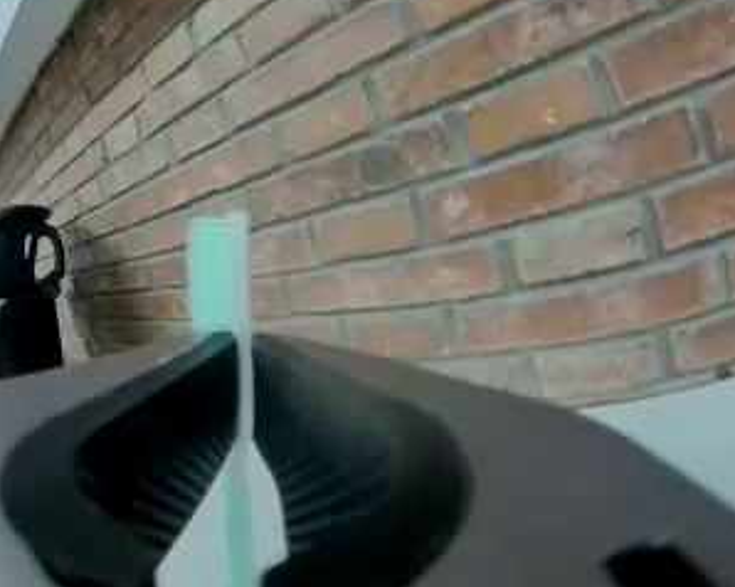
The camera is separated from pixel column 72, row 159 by 21.5 in.
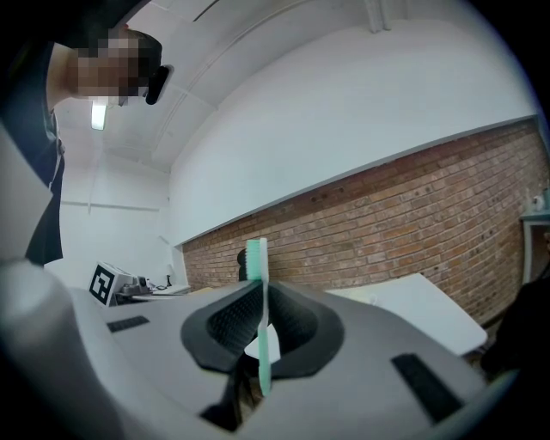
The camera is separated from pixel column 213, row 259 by 56.4 in.
